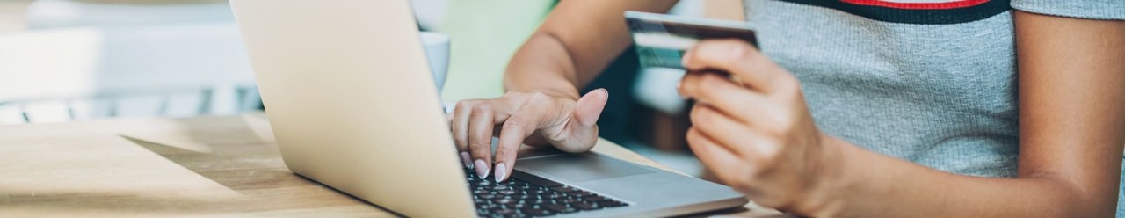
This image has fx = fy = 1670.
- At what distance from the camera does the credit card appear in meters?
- Approx. 1.102 meters
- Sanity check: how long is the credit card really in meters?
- Approx. 0.080 meters
